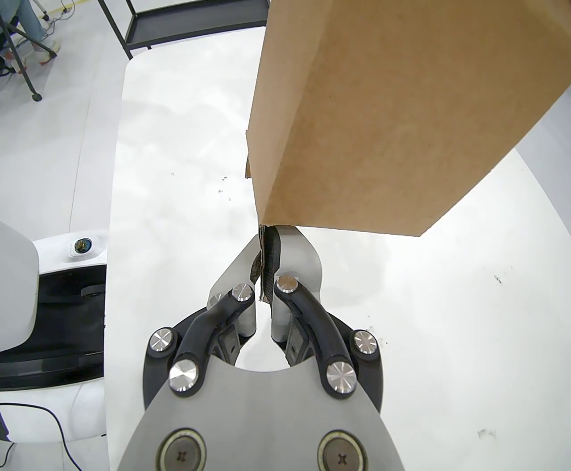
which is deeper the spot at (373, 420) or the spot at (415, 445)
Answer: The spot at (415, 445).
The spot at (349, 348) — depth?
Answer: About 72 mm.
Would you say the spot at (166, 50) sits under 900 mm away from the camera? Return a boolean.
Answer: True
